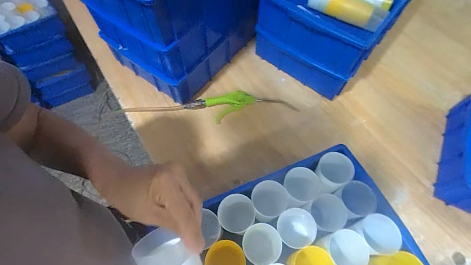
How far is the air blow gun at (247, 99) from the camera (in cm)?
61.8
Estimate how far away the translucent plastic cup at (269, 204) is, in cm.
47.1
